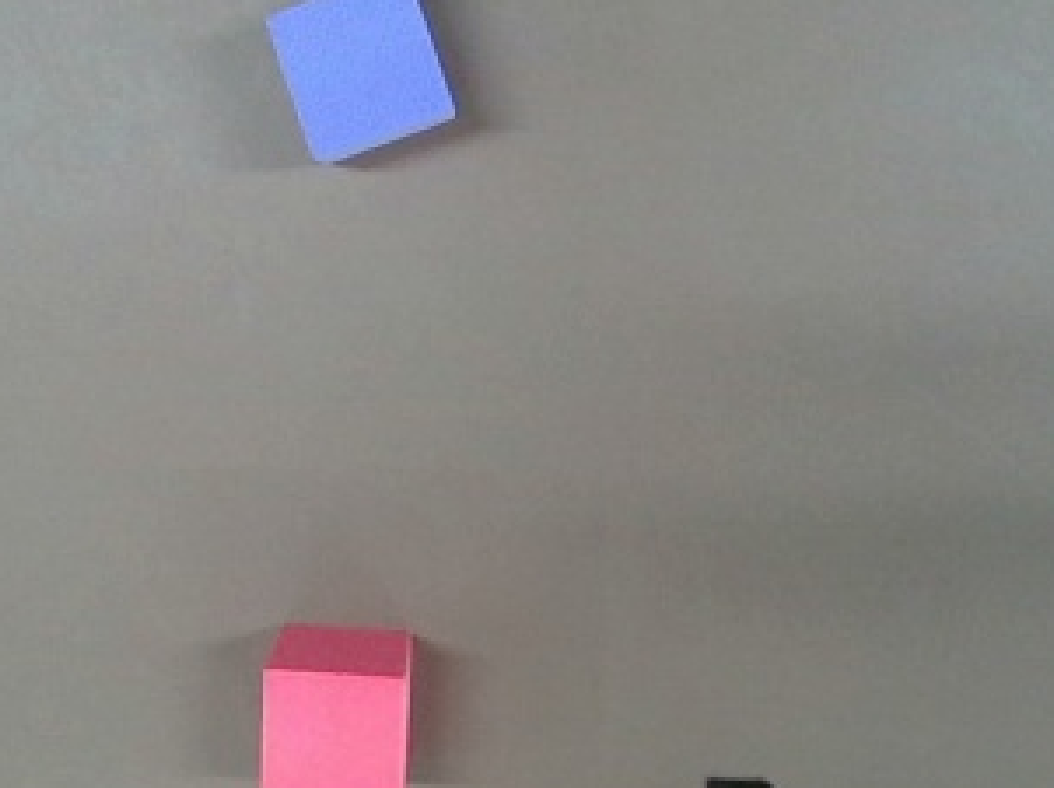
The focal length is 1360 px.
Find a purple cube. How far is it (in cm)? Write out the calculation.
Pixel: (362, 64)
Edge pixels: (289, 95), (438, 43)
Size in pixels = sqrt((438 - 289)^2 + (95 - 43)^2) = 158 px
Real size ≈ 6.3 cm
Depth = focal length * real size / size in pixels = 1360 * 6.3 / 158 = 54.2 cm
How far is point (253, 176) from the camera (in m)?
0.605
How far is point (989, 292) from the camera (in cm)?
59.5
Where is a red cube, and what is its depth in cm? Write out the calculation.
Pixel: (337, 719)
Edge pixels: (262, 717), (413, 724)
Size in pixels = sqrt((413 - 262)^2 + (724 - 717)^2) = 151 px
Real size ≈ 6.4 cm
Depth = focal length * real size / size in pixels = 1360 * 6.4 / 151 = 57.6 cm
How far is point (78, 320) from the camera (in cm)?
61.7
